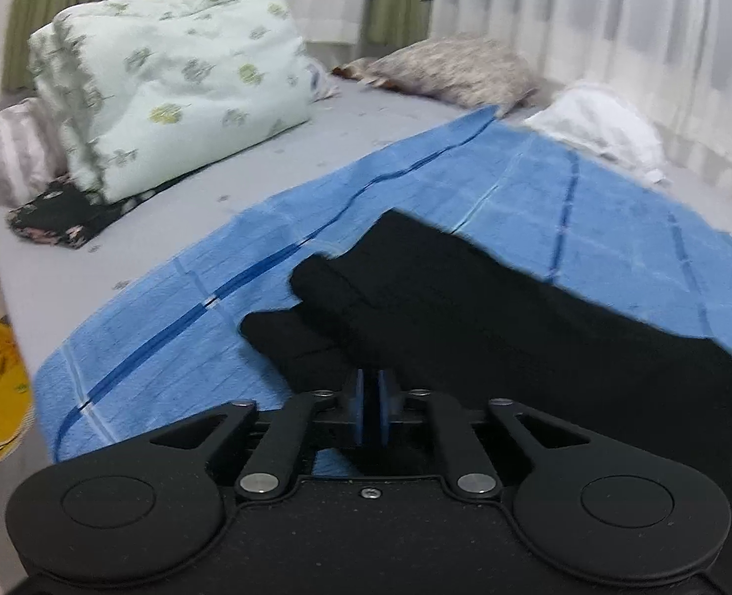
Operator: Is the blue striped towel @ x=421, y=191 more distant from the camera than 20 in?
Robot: no
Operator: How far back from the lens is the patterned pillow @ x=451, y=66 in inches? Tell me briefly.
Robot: Looks like 35.4 in.
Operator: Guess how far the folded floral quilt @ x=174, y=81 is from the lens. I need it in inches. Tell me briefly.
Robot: Roughly 14.6 in from the viewpoint.
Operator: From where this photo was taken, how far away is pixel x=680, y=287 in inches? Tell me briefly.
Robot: About 13.1 in.
